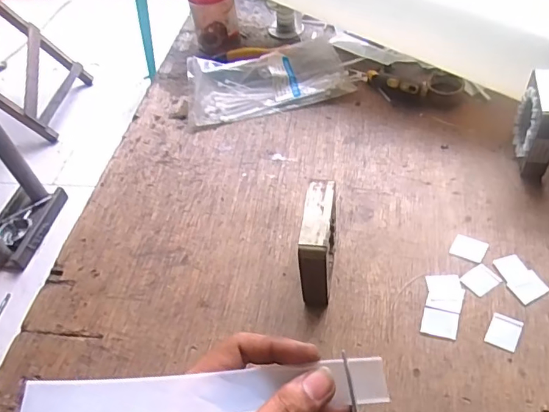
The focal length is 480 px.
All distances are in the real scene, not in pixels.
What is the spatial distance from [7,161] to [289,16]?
97.4 cm

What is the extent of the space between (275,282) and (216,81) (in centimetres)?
27.5

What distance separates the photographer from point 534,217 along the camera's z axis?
42.0 centimetres

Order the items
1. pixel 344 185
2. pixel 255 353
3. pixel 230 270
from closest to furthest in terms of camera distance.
pixel 255 353 < pixel 230 270 < pixel 344 185

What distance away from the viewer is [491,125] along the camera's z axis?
0.503 meters

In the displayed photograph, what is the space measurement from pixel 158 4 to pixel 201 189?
1.276m

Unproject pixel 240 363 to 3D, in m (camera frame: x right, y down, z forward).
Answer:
(-0.020, 0.094, 0.290)

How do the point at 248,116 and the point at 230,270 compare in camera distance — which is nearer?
the point at 230,270

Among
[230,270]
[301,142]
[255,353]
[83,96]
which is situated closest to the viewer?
[255,353]

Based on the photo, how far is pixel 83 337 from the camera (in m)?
0.395

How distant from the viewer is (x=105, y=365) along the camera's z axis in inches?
14.94

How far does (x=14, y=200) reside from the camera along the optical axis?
1390mm

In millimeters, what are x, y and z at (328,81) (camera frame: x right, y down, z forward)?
(64, -146, 560)

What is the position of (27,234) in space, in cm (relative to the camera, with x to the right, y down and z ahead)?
(-66.5, 7.6, 133.8)

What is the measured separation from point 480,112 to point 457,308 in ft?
0.821

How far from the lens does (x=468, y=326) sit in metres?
0.360

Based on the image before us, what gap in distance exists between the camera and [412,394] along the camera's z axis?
334mm

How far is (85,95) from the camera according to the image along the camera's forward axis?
174.4cm

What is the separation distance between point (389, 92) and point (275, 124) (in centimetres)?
14.0

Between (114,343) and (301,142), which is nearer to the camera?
(114,343)

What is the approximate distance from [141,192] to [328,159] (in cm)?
19.4

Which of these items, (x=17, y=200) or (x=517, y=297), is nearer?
(x=517, y=297)

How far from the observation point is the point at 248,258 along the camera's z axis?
16.80 inches
